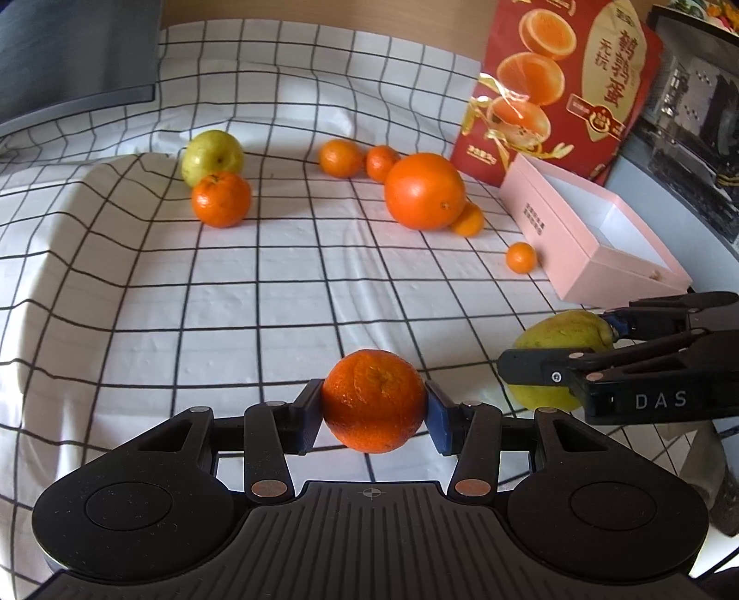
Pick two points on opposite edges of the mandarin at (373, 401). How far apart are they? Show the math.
Real size ≈ 4.1 cm
Opposite edges: (373, 349), (373, 453)
Apparent size = 453 - 349 = 104 px
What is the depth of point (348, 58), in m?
0.355
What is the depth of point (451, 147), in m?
0.436
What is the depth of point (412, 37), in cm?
34.8
